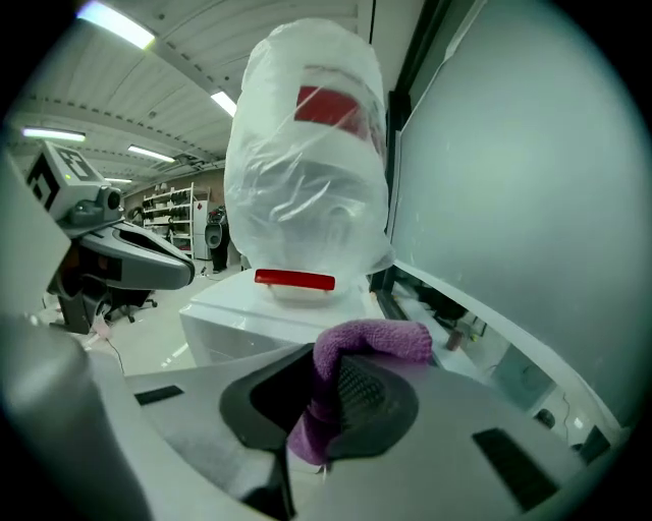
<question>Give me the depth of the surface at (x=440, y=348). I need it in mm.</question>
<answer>Its depth is about 747 millimeters.</answer>
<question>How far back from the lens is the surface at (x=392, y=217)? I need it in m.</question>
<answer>Estimated at 1.340 meters.</answer>
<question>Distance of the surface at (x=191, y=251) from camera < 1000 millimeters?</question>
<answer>No</answer>
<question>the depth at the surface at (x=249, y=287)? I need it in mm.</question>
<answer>It's 257 millimeters away.</answer>
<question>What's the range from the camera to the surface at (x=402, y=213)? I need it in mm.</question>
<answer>Roughly 1179 millimeters.</answer>
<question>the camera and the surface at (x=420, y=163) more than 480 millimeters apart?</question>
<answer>Yes</answer>
